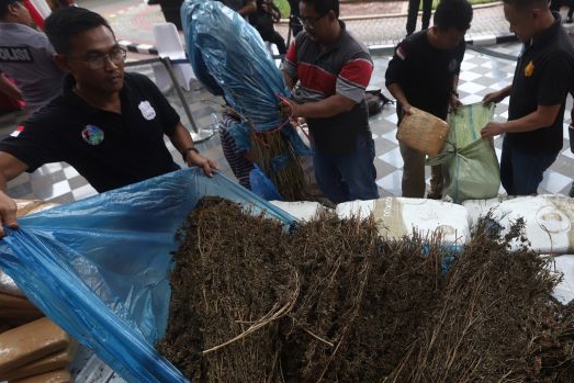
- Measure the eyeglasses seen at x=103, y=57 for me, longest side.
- 0.15 m
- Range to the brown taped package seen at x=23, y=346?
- 1.38 m
